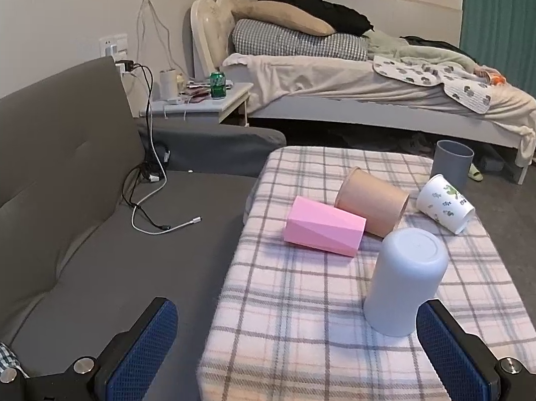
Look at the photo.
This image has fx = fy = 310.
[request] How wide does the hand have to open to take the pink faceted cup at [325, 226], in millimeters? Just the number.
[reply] 59
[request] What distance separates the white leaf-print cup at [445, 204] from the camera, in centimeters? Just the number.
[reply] 42.9
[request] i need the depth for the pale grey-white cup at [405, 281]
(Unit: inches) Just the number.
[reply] 10.2
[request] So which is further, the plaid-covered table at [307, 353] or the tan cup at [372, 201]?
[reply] tan cup
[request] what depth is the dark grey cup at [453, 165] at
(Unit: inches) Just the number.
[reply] 18.4
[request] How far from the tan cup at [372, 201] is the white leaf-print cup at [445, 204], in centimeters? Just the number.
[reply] 12.9
